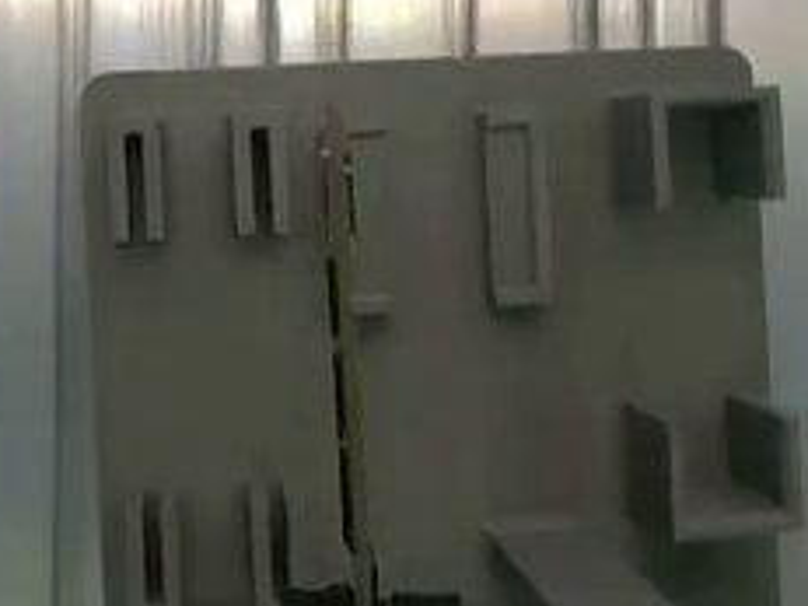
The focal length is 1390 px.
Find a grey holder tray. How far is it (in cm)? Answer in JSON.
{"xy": [582, 460], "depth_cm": 42.0}
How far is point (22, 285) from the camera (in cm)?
42.0
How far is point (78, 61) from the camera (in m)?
0.424
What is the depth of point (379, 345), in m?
0.417
